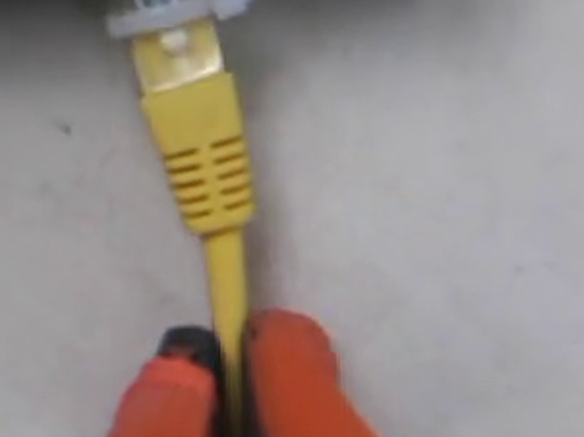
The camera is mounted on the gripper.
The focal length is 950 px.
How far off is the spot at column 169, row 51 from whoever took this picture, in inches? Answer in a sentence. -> In camera coordinates, the spot at column 169, row 51 has a depth of 4.3 in.
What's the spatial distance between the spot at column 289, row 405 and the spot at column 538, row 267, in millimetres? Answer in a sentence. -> The actual distance between the spot at column 289, row 405 and the spot at column 538, row 267 is close to 66 mm.
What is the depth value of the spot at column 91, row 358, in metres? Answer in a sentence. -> Along the camera's viewing axis, the spot at column 91, row 358 is 0.135 m out.
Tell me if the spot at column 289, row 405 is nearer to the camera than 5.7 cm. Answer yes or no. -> No.
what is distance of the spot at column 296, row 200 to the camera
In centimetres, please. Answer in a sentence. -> Looking through the camera, the spot at column 296, row 200 is about 13.7 cm away.
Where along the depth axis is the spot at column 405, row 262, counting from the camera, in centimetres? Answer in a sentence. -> The distance between the lens and the spot at column 405, row 262 is 14.2 cm.
